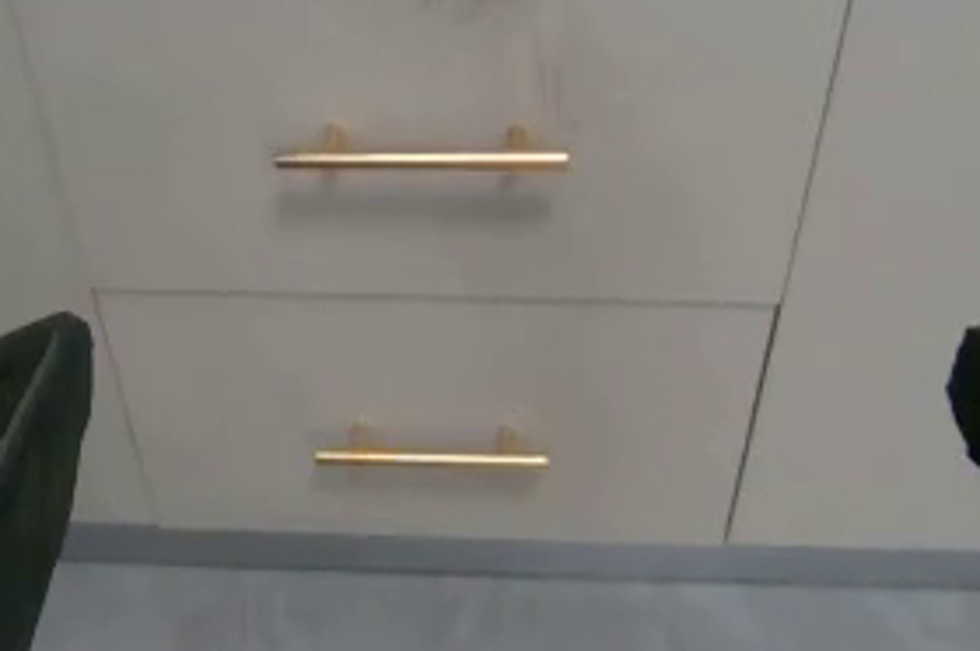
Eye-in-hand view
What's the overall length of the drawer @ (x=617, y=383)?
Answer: Somewhere around 40.5 cm.
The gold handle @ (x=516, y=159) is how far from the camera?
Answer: That's 58.1 cm.
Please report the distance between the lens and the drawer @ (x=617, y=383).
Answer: Roughly 72.3 cm from the viewpoint.
